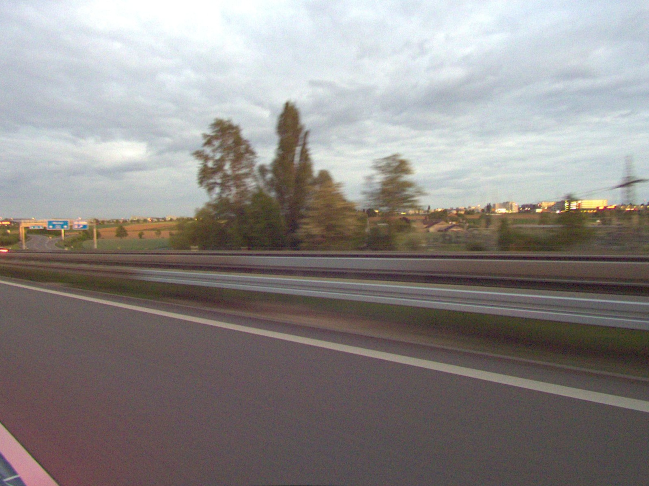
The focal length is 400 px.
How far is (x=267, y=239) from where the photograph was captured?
69.7 metres

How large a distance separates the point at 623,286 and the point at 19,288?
18.2m

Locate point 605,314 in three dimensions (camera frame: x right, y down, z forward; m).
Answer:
(3.25, 0.81, 4.92)

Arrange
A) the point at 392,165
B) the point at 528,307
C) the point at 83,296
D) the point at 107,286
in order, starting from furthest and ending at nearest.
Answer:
the point at 392,165 → the point at 107,286 → the point at 83,296 → the point at 528,307

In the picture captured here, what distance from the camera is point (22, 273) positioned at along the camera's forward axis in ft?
65.4

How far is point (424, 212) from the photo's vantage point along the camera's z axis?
216 feet

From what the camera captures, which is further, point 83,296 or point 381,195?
point 381,195

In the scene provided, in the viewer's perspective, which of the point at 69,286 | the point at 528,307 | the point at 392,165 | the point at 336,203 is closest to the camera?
the point at 528,307

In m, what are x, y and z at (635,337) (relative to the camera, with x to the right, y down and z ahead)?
(4.35, 1.29, 5.96)

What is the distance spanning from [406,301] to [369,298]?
2.11ft

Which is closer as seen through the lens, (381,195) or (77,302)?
(77,302)

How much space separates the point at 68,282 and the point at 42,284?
1168 mm

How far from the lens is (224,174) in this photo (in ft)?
258

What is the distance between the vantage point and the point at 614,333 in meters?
5.85

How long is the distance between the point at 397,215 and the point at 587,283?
58146mm

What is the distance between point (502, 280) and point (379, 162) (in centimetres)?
6226

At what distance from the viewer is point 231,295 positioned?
10220 mm

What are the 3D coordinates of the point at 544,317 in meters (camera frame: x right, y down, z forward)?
(2.75, 0.90, 5.25)

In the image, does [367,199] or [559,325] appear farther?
[367,199]

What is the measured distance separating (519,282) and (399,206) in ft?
190

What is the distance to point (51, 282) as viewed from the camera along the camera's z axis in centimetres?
1625

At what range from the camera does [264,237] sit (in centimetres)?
6884

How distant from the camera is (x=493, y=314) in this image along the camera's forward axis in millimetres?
6212
